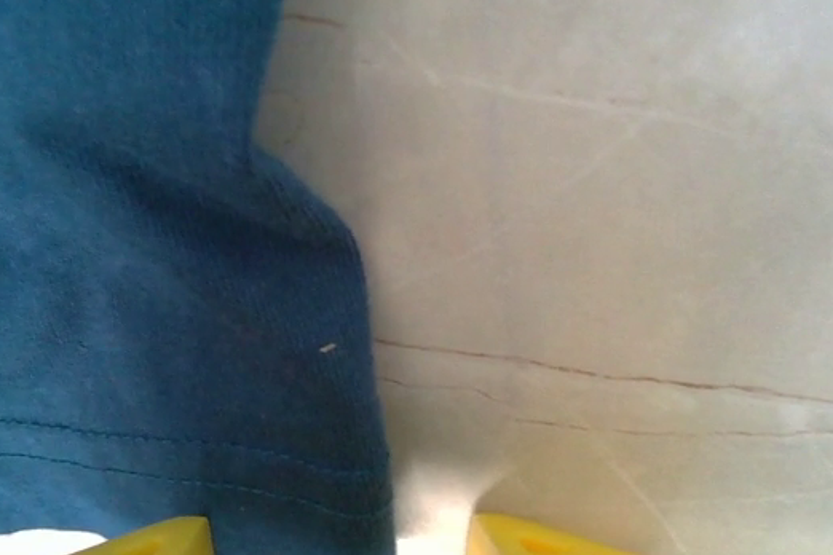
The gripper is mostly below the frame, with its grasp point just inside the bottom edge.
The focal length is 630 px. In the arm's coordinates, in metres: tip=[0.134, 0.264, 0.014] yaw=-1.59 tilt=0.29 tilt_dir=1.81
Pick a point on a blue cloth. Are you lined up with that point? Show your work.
Blue cloth: at (96, 310)
Spot straight below the gripper: (338, 545)
Gap right in the picture ~ -0.034 m
Gap up in the picture ~ 0.034 m
Picture right, in the arm's axes = (cos(yaw), sin(yaw)) = (cos(-1.59), sin(-1.59)) = (-0.019, -1.000)
Picture up, in the arm's axes = (-sin(yaw), cos(yaw)) = (1.000, -0.019)
Move = gap right * picture right + gap up * picture up = -0.034 * (-0.019, -1.000) + 0.034 * (1.000, -0.019) = (0.035, 0.033) m
Target = tip + move = (0.134, 0.264) + (0.035, 0.033) = (0.169, 0.297) m
Distance to move = sqrt(0.035**2 + 0.033**2) = 0.048 m
Lined up (within 0.02 m)? 0.048 >= 0.02, so no
